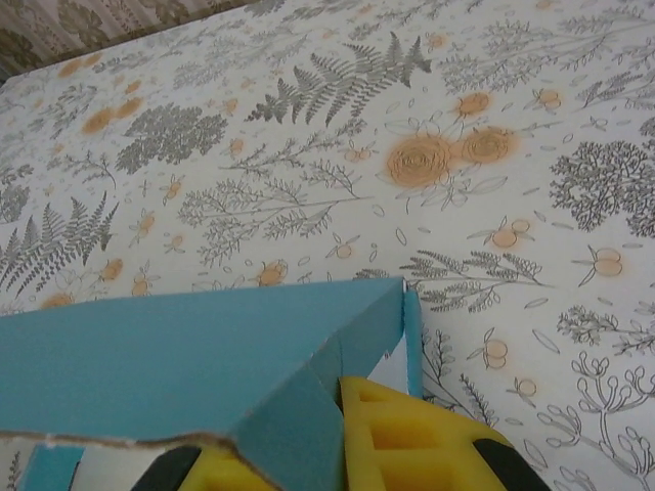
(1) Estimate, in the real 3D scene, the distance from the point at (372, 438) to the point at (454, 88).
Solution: about 27.1 centimetres
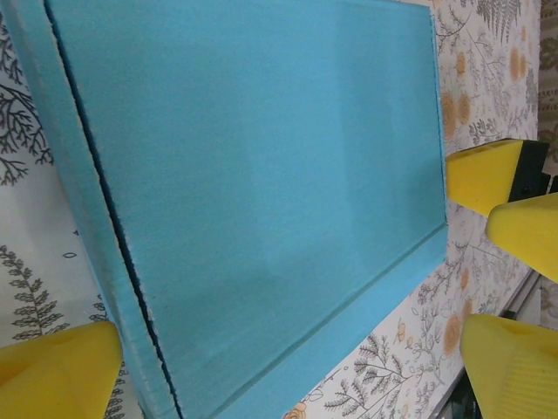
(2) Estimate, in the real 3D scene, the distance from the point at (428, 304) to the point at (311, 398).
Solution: about 14.5 centimetres
